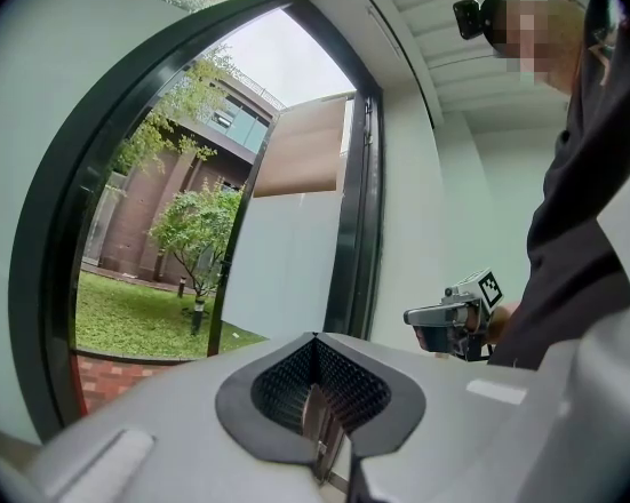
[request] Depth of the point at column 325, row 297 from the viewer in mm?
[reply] Roughly 736 mm from the viewpoint.
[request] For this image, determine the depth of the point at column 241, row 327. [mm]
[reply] It's about 853 mm away.
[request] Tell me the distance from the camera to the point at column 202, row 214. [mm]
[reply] It's roughly 2761 mm from the lens.
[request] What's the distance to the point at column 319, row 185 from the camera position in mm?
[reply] I'd estimate 894 mm.
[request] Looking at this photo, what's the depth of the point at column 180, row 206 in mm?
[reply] Roughly 2713 mm from the viewpoint.
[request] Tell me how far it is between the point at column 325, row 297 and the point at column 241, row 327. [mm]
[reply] roughly 507 mm
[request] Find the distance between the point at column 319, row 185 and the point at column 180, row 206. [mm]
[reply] It comes to 3186 mm.
